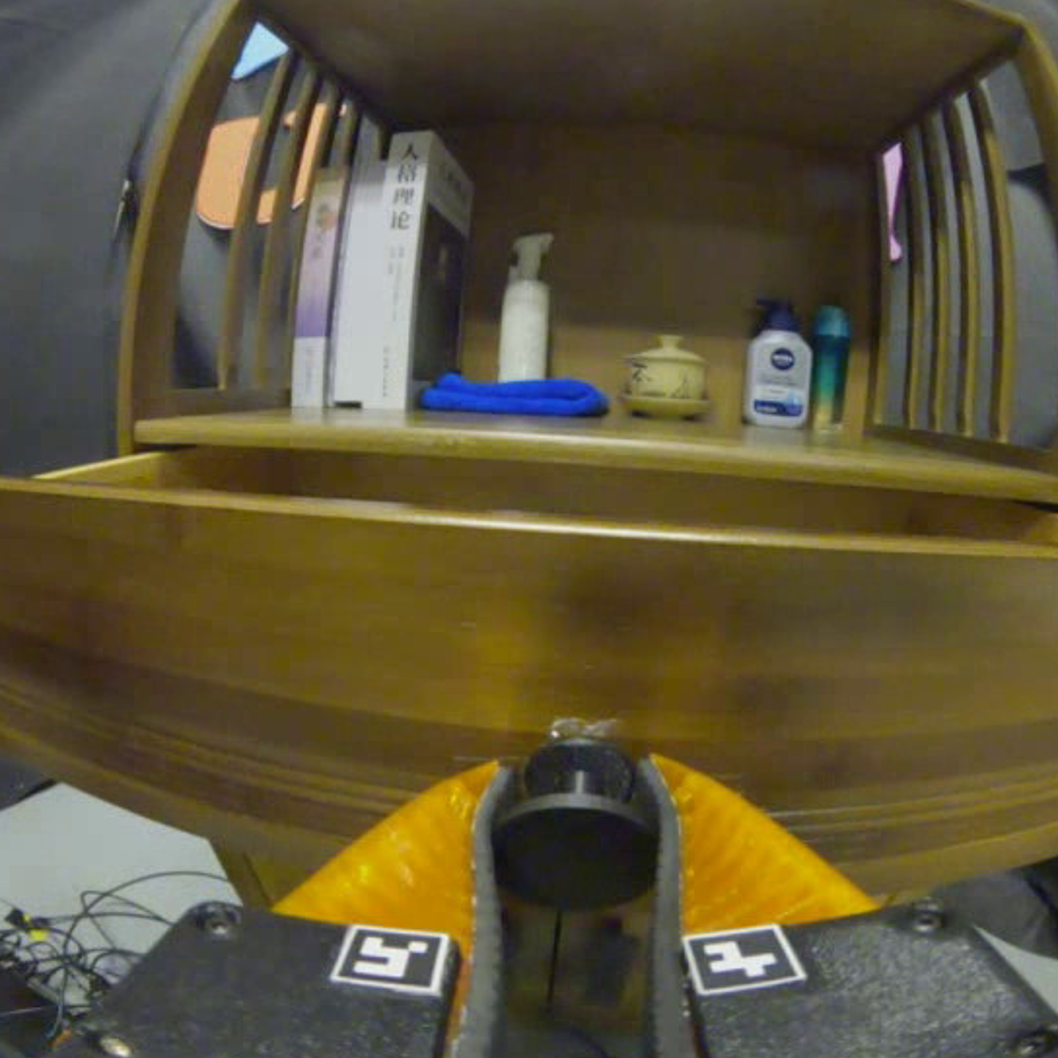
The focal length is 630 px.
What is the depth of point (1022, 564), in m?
0.134
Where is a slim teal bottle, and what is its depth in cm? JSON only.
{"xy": [833, 339], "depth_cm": 54.8}
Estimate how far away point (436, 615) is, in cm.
14.1
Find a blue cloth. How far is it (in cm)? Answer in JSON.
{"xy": [496, 397], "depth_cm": 46.6}
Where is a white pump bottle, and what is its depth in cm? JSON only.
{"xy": [522, 300], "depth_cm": 54.8}
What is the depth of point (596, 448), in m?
0.274
